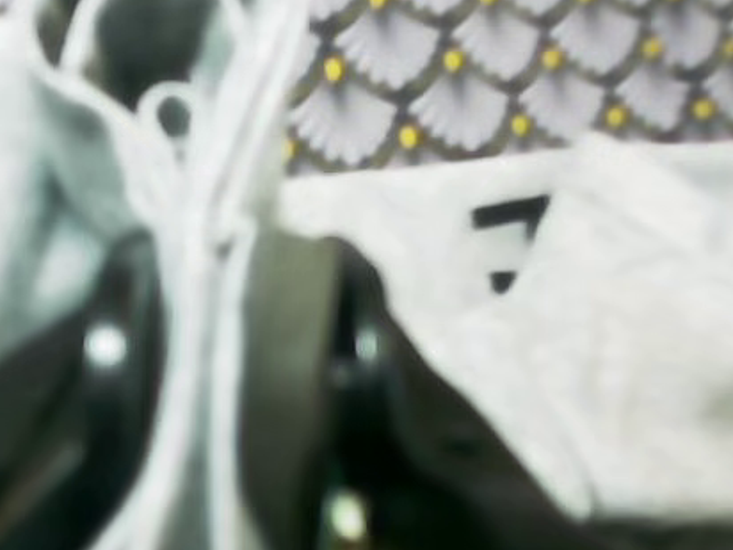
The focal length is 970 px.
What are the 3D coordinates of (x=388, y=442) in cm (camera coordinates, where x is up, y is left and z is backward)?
(-1.6, -0.2, -9.2)

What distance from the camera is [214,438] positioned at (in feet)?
0.302

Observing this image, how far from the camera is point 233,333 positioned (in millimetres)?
98

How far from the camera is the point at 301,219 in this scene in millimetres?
228

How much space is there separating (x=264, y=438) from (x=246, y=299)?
15 mm

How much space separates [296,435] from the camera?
97mm

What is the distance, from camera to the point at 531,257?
24.9cm

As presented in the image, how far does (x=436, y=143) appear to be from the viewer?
26.0cm

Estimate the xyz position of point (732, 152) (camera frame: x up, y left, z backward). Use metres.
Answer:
(0.032, -0.097, -0.283)

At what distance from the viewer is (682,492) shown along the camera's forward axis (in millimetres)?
230

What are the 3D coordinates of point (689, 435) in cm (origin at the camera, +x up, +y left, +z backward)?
(-3.9, -7.6, -24.3)

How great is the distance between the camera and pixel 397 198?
243mm

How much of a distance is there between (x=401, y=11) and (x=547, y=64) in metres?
0.048

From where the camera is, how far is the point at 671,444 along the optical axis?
23.8cm
